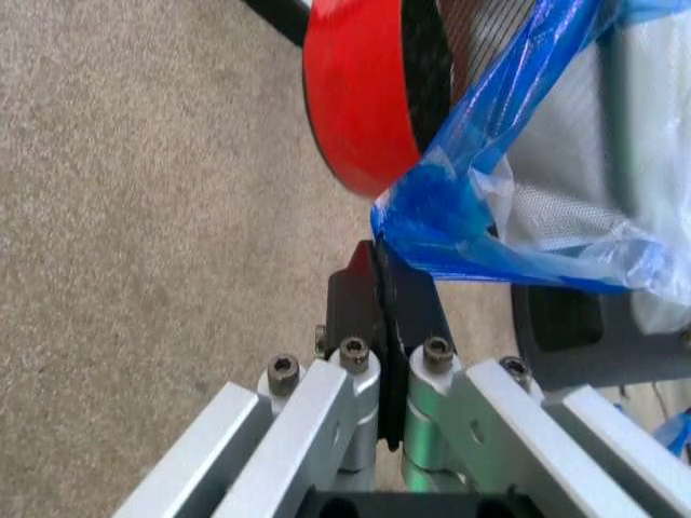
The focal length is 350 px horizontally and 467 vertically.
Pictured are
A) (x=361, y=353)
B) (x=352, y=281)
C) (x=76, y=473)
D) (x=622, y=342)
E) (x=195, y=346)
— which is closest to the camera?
(x=361, y=353)

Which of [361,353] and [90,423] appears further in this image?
[90,423]

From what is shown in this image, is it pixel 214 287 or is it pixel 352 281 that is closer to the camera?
pixel 352 281

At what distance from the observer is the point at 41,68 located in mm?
309

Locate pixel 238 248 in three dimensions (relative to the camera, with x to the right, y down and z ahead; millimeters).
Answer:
(-118, -9, 392)

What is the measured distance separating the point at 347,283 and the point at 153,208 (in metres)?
0.295

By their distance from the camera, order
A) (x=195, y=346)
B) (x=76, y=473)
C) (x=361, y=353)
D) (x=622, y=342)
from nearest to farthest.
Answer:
(x=361, y=353) < (x=76, y=473) < (x=195, y=346) < (x=622, y=342)

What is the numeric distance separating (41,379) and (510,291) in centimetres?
80.4

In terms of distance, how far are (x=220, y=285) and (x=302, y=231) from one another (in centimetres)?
12.4

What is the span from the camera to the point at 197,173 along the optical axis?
379 mm

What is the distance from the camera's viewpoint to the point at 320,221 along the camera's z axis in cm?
47.6

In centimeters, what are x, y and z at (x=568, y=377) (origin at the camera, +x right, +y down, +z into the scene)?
(46.0, 18.0, 71.1)

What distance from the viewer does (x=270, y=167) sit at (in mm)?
439

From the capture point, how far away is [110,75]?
13.56 inches

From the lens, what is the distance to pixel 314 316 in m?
0.446

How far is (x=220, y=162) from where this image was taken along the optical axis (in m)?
0.399

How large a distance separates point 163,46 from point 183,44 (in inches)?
0.92

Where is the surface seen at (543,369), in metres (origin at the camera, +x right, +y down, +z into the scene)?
(0.421, 0.173, 0.731)

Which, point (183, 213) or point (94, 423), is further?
point (183, 213)

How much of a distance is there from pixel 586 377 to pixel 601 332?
0.083m

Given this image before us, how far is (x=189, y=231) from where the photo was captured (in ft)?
1.181

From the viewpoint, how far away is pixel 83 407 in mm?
278

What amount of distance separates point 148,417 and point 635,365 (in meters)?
0.784
